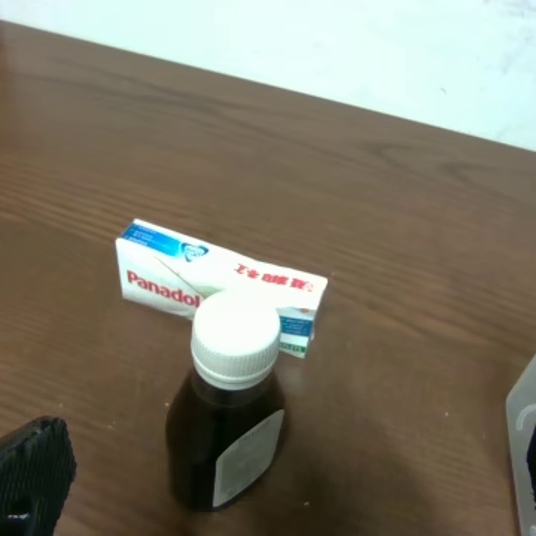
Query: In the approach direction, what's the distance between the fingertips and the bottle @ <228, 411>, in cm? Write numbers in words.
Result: six centimetres
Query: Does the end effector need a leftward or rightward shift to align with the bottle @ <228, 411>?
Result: left
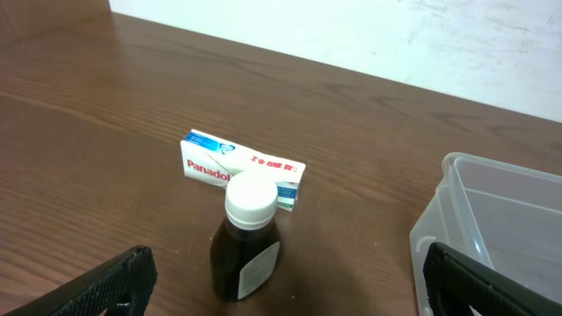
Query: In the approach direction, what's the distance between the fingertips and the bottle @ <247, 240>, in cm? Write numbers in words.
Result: six centimetres
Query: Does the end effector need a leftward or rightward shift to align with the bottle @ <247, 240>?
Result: left
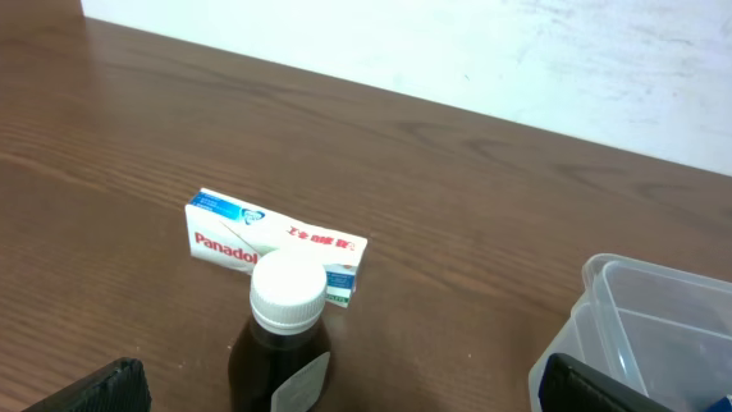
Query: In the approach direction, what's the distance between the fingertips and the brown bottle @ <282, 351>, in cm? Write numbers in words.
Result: six centimetres
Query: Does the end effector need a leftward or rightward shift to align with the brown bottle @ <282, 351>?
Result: left
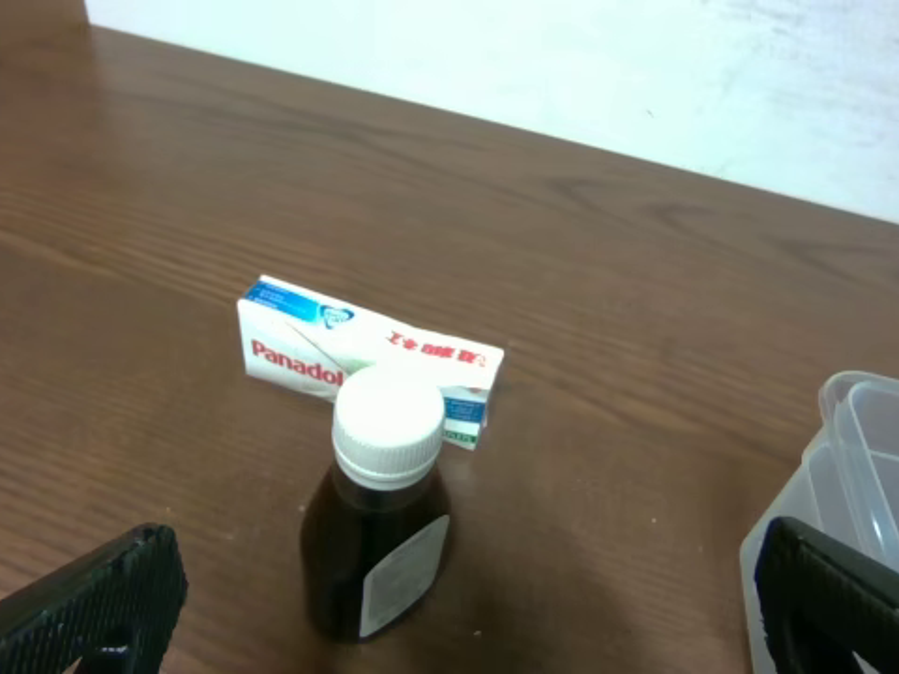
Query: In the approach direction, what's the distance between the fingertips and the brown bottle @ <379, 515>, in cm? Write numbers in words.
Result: six centimetres
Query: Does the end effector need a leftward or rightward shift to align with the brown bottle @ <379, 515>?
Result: left
